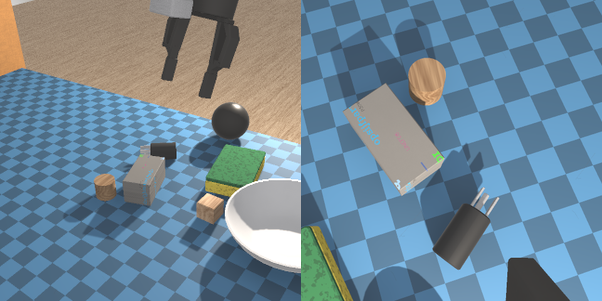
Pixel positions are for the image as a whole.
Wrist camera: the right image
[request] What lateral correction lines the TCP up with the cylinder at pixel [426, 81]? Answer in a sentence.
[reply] Compared with the fingertips, the cylinder at pixel [426, 81] sits off to the side by 2.1 cm to the right.
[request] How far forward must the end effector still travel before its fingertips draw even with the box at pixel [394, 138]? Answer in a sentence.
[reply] Looking down the gripper's axis, the fingertips are behind the box at pixel [394, 138] by 12.4 cm.
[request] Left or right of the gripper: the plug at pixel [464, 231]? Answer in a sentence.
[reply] With respect to the fingers, the plug at pixel [464, 231] is located on the right.
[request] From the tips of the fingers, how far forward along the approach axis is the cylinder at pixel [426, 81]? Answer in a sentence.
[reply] The along-axis distance from the fingertips to the cylinder at pixel [426, 81] works out to 15.2 cm.
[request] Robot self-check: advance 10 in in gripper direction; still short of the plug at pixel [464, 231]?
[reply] no
